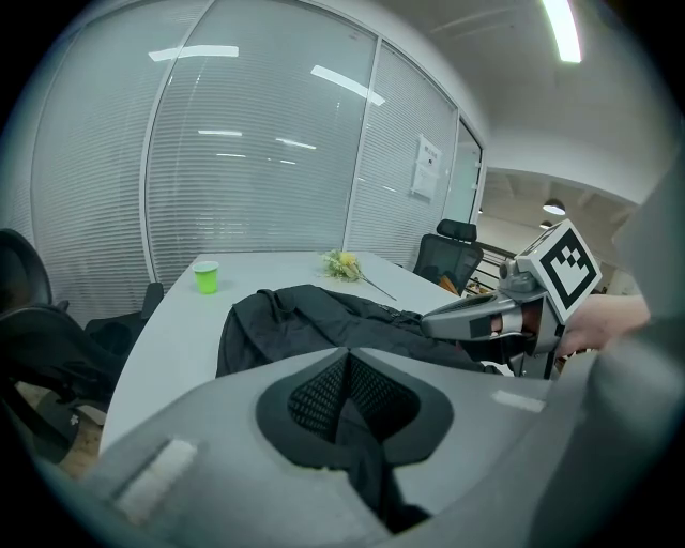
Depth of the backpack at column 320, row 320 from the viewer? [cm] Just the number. 30
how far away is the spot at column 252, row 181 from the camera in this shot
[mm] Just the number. 661
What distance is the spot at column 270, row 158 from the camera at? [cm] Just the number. 66
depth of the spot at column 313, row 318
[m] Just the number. 0.30
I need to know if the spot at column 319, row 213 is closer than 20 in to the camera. No
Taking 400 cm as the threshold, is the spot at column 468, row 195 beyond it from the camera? No
